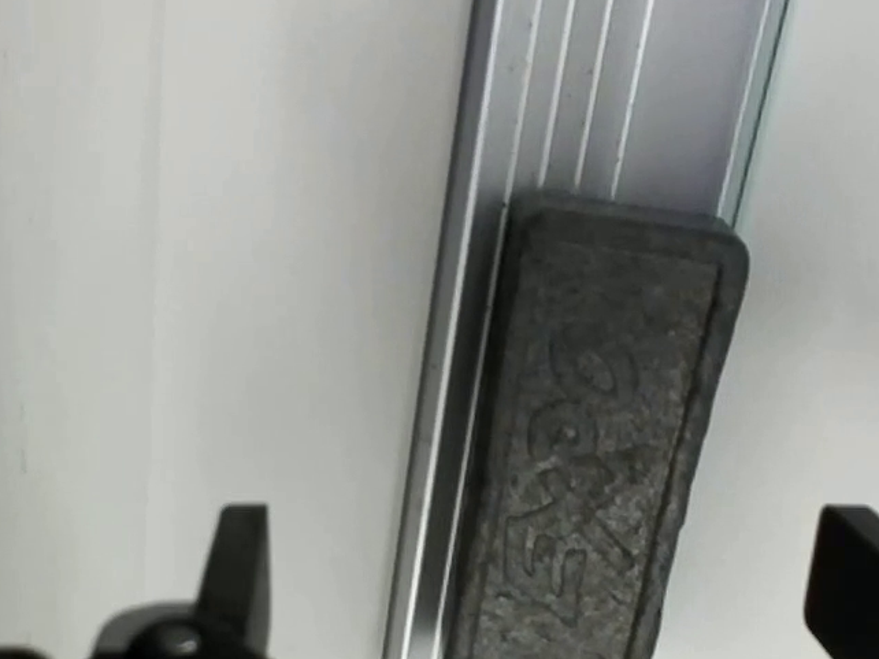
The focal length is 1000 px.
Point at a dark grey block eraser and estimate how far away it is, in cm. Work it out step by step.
Position in the image: (623, 277)
Endpoints: (475, 441), (690, 477)
Span in pixels = sqrt((690 - 475)^2 + (477 - 441)^2) = 218 px
Actual span ≈ 4.8 cm
Distance from the camera = focal length * actual span / span in pixels = 1000 * 4.8 / 218 = 22.0 cm
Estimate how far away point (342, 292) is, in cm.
36.6
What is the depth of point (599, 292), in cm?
21.5
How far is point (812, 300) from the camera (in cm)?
24.0
